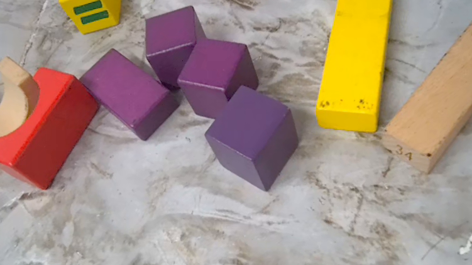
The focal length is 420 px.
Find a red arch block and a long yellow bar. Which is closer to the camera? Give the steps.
Red arch block: pixel (30, 153), depth ≈ 22.6 cm
Long yellow bar: pixel (349, 95), depth ≈ 20.4 cm
Depths: 20.4 < 22.6
Answer: long yellow bar
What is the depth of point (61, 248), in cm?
22.0
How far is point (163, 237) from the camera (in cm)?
20.9
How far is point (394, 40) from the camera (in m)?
0.232
